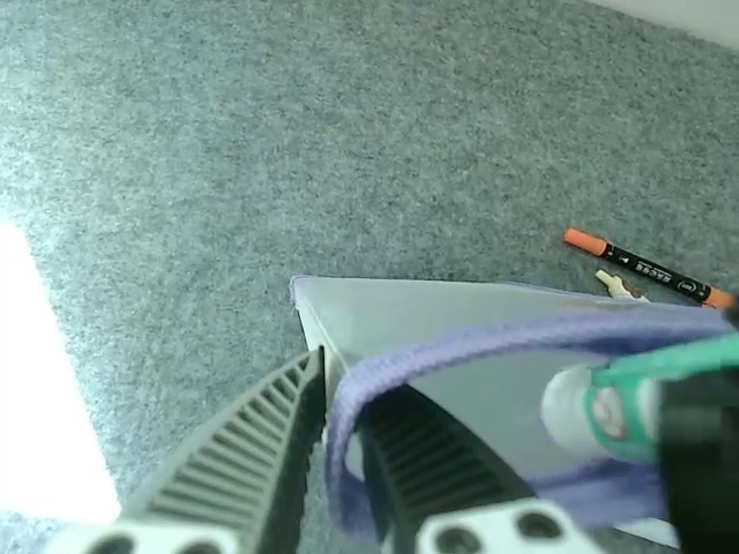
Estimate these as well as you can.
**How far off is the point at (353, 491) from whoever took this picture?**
approximately 124 millimeters

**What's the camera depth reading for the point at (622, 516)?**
approximately 138 millimeters

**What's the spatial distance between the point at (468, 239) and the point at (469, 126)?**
approximately 85 millimeters

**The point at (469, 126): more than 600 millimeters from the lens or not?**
no

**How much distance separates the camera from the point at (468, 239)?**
approximately 333 millimeters

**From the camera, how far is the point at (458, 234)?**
approximately 332 millimeters

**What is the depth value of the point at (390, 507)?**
approximately 89 millimeters

